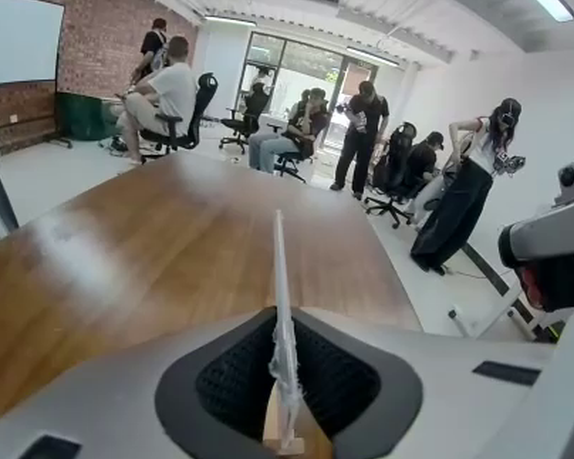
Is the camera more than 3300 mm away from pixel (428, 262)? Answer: no
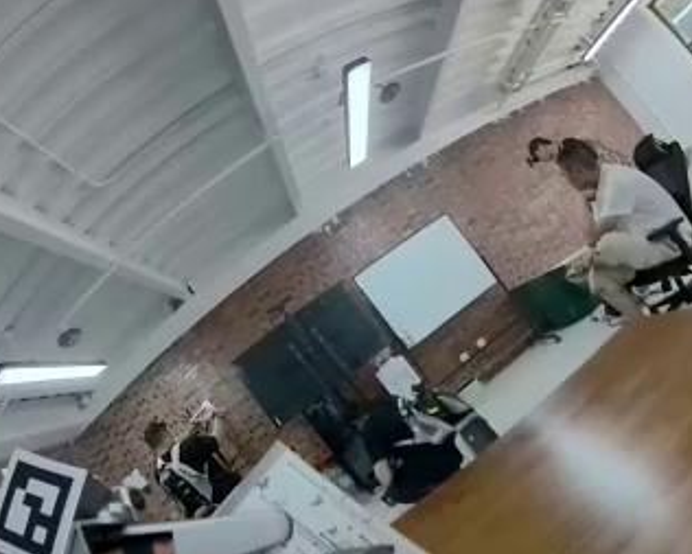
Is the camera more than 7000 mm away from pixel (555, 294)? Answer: no
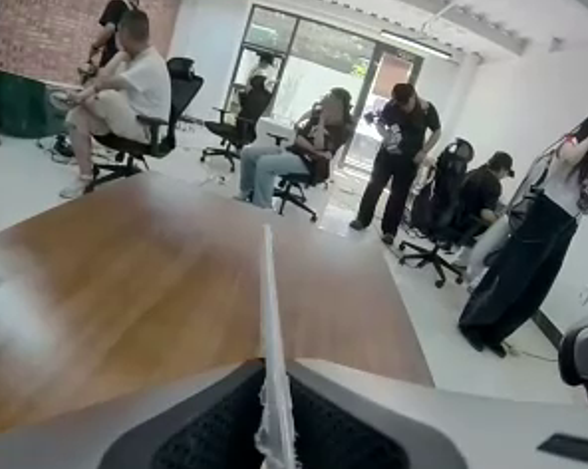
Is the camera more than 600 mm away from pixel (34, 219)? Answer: no
